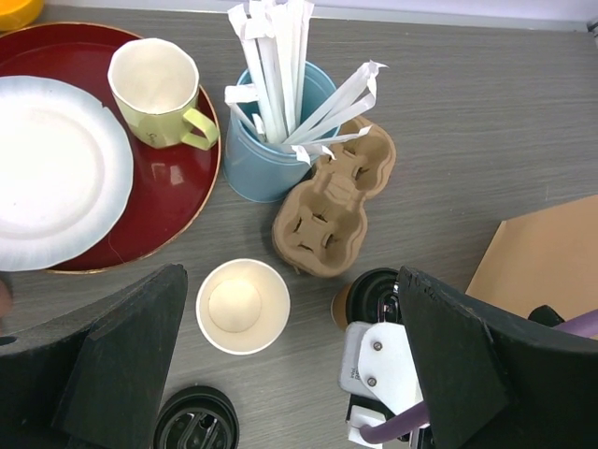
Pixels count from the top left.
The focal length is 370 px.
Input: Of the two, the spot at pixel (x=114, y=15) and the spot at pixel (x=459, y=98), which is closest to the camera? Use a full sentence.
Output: Between the spot at pixel (x=114, y=15) and the spot at pixel (x=459, y=98), the lens is nearest to the spot at pixel (x=114, y=15).
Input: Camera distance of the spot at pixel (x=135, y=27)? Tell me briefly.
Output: The depth of the spot at pixel (x=135, y=27) is 19.0 in.
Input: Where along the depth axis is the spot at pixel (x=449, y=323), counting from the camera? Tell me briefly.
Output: The spot at pixel (x=449, y=323) sits 3.9 in from the camera.
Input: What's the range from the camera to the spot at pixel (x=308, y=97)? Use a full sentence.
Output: Measured from the camera, the spot at pixel (x=308, y=97) is 15.5 in away.
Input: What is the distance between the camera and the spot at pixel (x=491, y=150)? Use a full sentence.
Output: The spot at pixel (x=491, y=150) lies at roughly 23.6 in from the camera.
